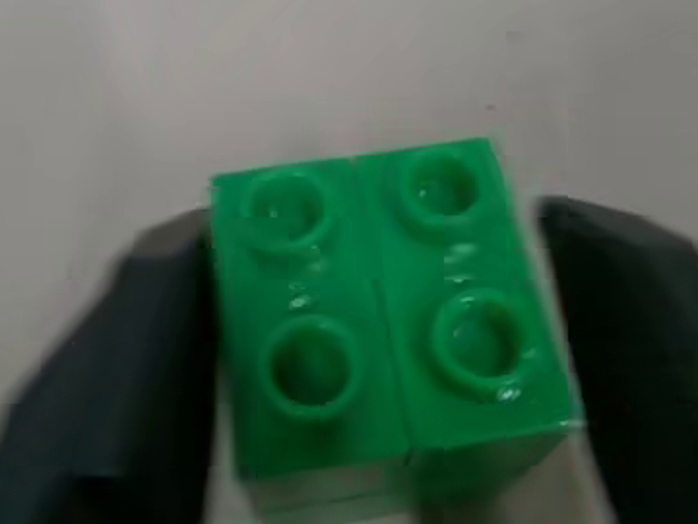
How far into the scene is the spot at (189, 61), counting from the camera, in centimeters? 13.0 cm
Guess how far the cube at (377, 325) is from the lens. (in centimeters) 8.2 cm
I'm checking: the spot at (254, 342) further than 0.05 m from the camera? Yep
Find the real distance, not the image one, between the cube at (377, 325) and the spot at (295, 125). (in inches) 2.1 in
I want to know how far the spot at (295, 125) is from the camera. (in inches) 4.9 in
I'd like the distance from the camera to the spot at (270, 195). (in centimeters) 8.8 cm
